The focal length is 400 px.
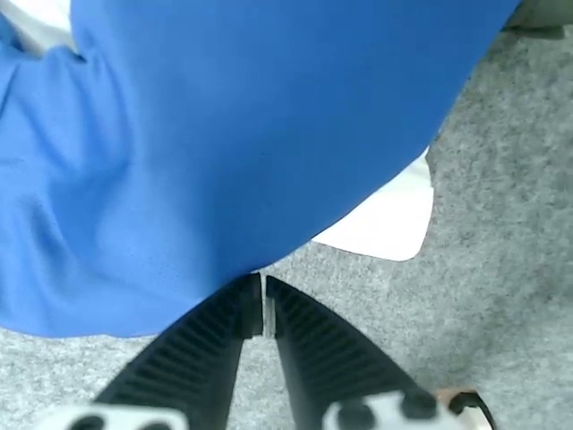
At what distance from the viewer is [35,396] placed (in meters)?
0.23

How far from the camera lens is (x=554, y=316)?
0.23 meters

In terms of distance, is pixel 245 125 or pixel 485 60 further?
pixel 485 60

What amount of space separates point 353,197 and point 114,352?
6.82 inches

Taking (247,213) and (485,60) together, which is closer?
(247,213)

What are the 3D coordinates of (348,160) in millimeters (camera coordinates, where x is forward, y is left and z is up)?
(114, -18, 15)

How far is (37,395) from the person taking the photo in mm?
233

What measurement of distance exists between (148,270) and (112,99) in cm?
4.4

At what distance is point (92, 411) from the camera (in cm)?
7.4

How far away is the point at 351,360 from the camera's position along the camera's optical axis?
93 millimetres

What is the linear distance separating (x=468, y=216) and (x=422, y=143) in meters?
0.08

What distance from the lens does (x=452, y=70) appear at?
0.12 meters

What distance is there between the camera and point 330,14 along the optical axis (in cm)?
9.5

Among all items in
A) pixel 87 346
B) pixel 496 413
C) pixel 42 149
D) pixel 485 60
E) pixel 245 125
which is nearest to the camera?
pixel 245 125

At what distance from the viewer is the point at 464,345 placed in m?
0.23

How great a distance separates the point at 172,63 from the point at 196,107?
10 millimetres

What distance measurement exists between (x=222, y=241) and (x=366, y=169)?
47mm

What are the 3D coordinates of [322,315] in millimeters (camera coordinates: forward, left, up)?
(109, -10, -27)

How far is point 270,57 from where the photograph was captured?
0.306 feet

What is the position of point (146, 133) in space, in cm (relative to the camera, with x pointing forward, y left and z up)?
(9.3, 3.2, 1.9)

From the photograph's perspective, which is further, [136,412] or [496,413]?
[496,413]

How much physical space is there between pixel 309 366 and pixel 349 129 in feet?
0.20

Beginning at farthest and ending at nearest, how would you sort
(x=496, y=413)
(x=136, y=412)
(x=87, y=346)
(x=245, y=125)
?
(x=496, y=413) → (x=87, y=346) → (x=245, y=125) → (x=136, y=412)
